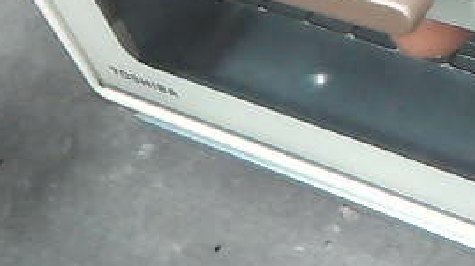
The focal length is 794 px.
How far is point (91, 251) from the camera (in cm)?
41.4
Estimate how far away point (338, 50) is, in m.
0.42
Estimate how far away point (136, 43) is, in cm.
39.8
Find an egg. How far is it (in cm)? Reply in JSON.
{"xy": [429, 41], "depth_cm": 26.7}
